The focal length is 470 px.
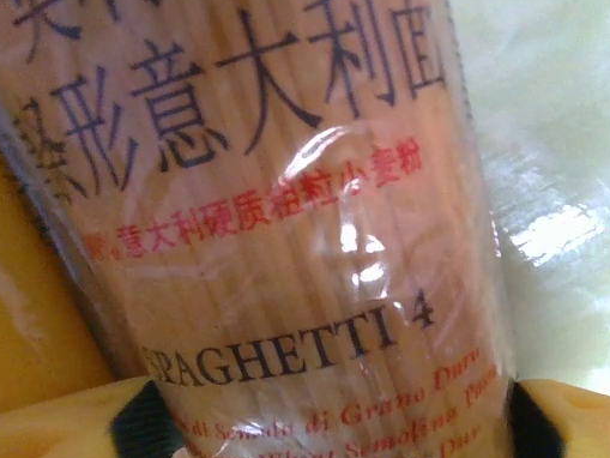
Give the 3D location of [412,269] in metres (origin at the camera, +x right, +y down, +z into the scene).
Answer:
(0.014, 0.005, 0.061)

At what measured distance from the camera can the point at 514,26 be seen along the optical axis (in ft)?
0.26

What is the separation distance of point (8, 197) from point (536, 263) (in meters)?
0.10

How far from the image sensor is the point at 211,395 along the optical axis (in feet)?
0.22

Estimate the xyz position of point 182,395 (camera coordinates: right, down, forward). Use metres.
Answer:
(-0.018, 0.024, 0.071)

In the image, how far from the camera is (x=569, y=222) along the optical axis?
8.8 centimetres

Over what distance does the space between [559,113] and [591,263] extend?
0.03m

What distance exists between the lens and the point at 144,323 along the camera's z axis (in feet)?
0.22

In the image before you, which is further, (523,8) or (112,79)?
(523,8)

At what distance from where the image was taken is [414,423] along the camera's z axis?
65 mm

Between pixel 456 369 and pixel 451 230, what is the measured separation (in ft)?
0.07

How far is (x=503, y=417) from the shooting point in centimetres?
7.5

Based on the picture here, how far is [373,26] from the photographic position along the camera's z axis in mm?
54

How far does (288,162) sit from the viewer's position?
55 millimetres

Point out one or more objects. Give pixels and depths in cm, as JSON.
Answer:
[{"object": "spaghetti pack", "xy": [265, 176], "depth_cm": 5.6}]

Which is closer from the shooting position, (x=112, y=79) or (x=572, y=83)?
(x=112, y=79)

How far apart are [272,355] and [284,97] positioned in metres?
0.03

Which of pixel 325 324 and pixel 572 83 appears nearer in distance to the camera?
pixel 325 324
